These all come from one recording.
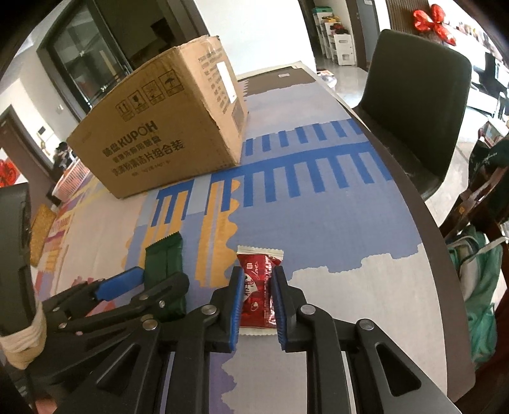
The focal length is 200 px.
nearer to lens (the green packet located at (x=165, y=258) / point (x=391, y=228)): Point (x=391, y=228)
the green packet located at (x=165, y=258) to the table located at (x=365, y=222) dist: 0.178 m
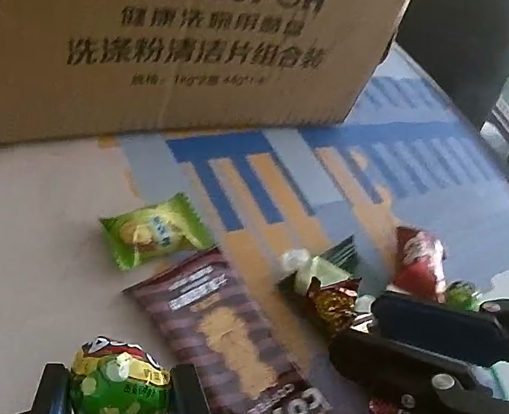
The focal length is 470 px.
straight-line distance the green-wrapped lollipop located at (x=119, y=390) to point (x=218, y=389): 0.071 m
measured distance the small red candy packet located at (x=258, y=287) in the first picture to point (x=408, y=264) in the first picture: 0.110 m
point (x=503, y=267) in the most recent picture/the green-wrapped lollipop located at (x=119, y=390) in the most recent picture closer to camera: The green-wrapped lollipop located at (x=119, y=390) in the most recent picture
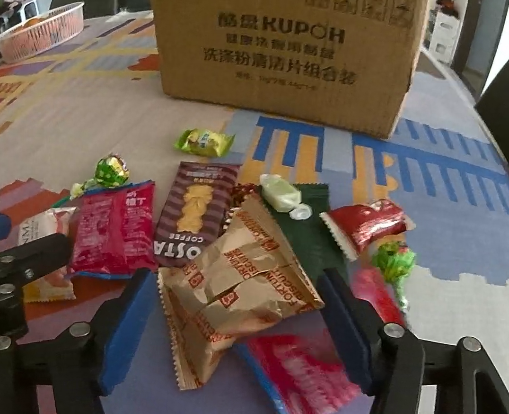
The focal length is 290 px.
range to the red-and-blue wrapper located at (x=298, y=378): 0.105 m
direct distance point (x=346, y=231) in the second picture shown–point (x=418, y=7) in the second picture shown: 0.624 m
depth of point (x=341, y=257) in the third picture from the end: 0.132 m
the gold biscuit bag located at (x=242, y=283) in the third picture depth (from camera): 0.107 m
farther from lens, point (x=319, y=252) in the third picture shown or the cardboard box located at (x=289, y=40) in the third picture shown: The cardboard box located at (x=289, y=40) in the third picture shown
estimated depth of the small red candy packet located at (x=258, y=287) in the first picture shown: 0.110 m
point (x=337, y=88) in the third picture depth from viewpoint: 0.221 m
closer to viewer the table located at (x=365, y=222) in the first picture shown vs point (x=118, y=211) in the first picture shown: The table located at (x=365, y=222) in the first picture shown
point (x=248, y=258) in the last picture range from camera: 0.116 m
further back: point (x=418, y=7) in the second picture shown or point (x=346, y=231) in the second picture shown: Point (x=418, y=7) in the second picture shown
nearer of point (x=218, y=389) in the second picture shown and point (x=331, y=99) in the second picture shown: Point (x=218, y=389) in the second picture shown
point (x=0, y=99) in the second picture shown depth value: 0.178 m
